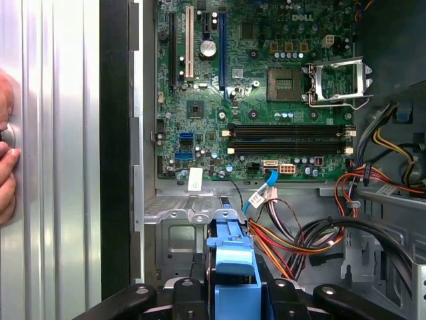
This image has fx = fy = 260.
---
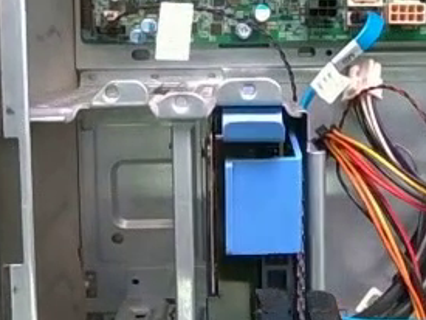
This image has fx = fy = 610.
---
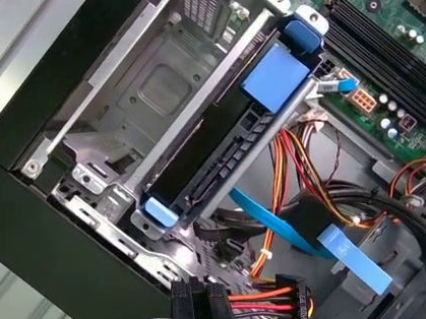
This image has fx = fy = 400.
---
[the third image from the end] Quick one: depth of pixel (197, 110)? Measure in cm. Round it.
32 centimetres.
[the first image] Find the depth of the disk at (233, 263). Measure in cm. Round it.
12 centimetres.
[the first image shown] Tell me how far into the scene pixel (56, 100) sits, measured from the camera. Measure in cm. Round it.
34 centimetres.
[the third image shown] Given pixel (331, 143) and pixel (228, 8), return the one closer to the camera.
Pixel (228, 8).
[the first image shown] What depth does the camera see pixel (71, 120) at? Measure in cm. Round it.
34 centimetres.
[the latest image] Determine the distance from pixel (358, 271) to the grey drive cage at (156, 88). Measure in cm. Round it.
24 centimetres.
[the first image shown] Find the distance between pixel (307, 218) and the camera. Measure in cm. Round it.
34 centimetres.
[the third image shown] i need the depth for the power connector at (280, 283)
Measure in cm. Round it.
18 centimetres.
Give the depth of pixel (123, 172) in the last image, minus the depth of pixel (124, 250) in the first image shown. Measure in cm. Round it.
6 centimetres.
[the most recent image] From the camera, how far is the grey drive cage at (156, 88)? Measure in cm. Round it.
34 centimetres.
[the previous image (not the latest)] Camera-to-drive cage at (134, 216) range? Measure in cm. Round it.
33 centimetres.
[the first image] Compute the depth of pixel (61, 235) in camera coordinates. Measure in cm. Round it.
34 centimetres.
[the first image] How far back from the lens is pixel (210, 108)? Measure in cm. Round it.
33 centimetres.
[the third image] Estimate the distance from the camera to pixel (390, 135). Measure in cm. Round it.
33 centimetres.
